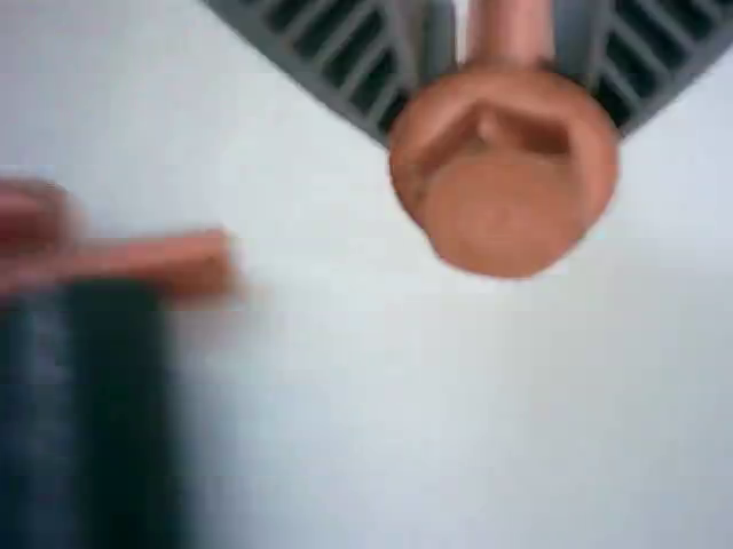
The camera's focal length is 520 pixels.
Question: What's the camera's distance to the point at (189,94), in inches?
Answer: ~5 inches

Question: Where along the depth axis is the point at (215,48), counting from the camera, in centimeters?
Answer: ~13 centimeters

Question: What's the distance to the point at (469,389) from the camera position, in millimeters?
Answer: ~179 millimeters

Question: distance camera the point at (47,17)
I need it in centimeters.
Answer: ~13 centimeters

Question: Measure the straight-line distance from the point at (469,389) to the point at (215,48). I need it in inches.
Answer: ~5 inches

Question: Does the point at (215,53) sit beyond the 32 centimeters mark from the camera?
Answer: no

